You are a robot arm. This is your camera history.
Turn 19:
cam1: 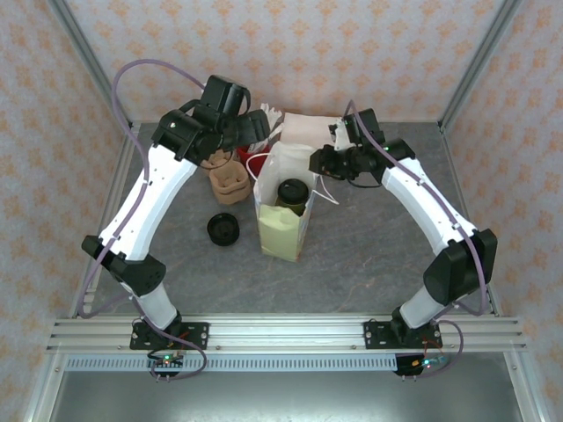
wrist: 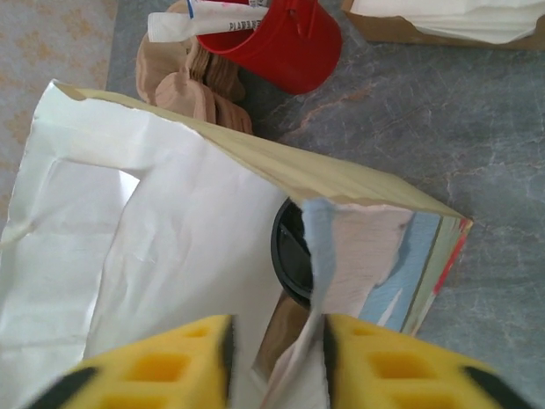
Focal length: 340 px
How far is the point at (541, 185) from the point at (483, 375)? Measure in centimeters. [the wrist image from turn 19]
24.9 centimetres.
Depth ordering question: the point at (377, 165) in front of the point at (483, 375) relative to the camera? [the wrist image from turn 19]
No.
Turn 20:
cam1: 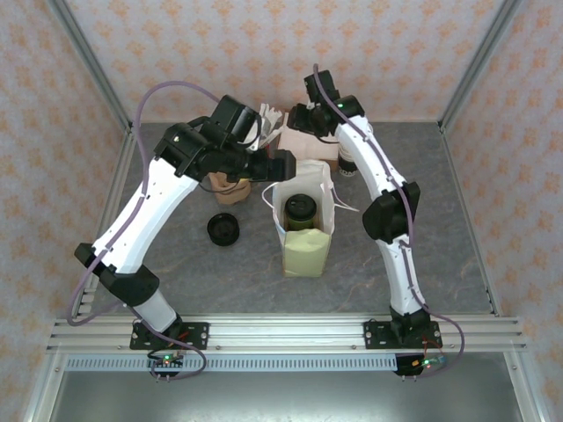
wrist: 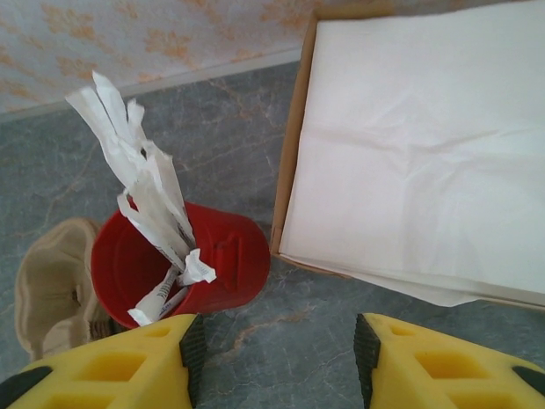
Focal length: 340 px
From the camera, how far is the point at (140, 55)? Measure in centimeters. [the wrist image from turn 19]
39.9 centimetres.
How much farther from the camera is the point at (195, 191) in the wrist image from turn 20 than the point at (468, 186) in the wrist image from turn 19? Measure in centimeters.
9.8 centimetres.
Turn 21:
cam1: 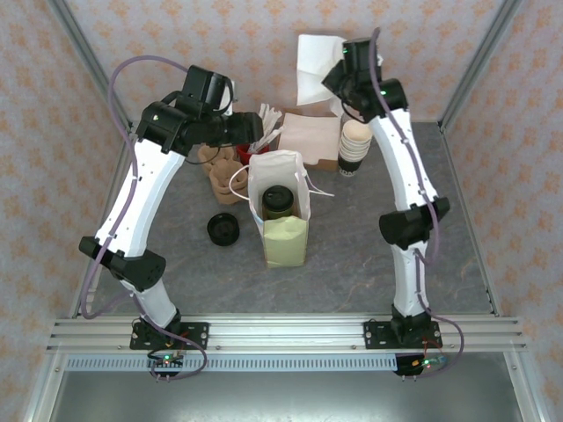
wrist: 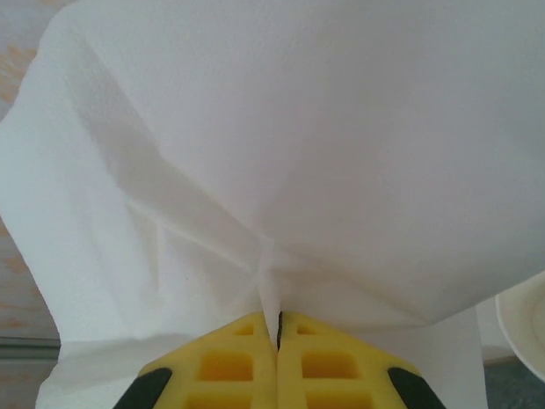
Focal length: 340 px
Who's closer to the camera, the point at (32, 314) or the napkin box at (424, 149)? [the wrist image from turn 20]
The napkin box at (424, 149).
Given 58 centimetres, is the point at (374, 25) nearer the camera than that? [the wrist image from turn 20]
Yes.
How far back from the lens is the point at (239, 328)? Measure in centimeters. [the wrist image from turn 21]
8.0 centimetres.
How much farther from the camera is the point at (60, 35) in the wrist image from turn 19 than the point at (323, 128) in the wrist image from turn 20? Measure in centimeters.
36.4 centimetres.
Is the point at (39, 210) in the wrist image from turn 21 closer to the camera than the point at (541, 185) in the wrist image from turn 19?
Yes.
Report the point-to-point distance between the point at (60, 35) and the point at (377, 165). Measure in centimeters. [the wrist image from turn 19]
65.1 centimetres.
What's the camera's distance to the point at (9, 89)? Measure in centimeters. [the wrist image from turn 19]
59.2 centimetres.
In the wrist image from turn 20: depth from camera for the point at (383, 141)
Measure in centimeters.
25.5 centimetres.
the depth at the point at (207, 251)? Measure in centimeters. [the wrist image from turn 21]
11.5 centimetres.
